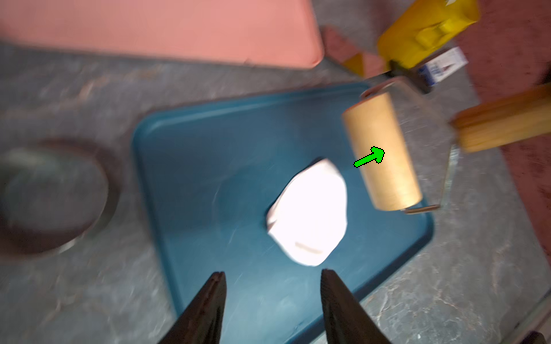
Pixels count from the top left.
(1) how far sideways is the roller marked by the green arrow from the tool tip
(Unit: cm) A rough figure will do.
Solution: 9 to the right
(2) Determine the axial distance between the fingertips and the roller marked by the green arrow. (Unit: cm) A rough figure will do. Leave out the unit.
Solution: 9
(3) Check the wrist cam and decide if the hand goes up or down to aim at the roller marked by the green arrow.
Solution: up
